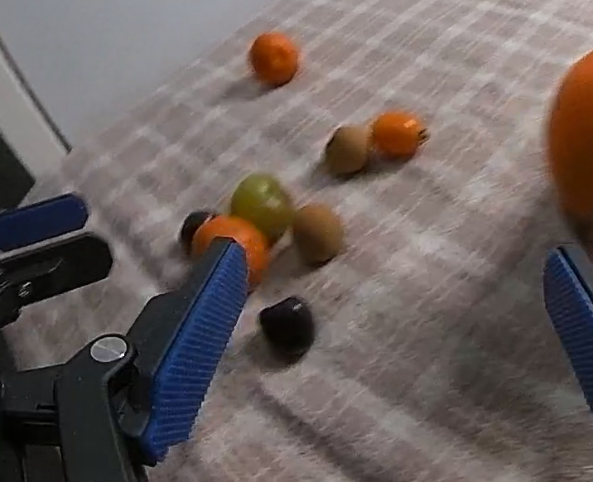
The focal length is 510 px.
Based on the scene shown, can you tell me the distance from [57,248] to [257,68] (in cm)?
22.3

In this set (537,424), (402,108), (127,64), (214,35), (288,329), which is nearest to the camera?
(537,424)

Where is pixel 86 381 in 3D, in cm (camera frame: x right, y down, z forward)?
(-3.5, 2.5, 7.8)

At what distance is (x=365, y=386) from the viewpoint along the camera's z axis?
0.201 meters

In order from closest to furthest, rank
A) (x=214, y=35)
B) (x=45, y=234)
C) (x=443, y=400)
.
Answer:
(x=443, y=400) → (x=45, y=234) → (x=214, y=35)

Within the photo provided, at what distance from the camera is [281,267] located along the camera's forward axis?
0.257 metres

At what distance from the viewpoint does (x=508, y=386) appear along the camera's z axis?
0.580ft

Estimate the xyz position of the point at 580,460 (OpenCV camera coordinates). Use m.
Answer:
(0.092, 0.084, 0.149)

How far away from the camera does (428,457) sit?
0.173 m

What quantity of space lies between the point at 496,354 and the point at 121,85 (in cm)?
38.4

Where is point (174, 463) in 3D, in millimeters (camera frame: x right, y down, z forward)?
(-56, 100, 207)

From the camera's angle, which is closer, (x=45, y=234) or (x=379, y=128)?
(x=45, y=234)

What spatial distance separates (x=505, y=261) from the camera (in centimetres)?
21.3

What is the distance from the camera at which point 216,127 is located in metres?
0.349

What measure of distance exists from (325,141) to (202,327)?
0.733ft

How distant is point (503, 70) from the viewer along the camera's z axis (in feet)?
0.944

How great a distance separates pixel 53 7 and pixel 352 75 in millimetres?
255

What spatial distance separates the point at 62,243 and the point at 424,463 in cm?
15.3

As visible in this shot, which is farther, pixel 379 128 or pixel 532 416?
pixel 379 128

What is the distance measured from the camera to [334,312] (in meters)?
0.229

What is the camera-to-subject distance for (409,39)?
341mm

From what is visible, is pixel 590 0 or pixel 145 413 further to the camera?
pixel 590 0

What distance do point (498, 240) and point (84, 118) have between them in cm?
36.4
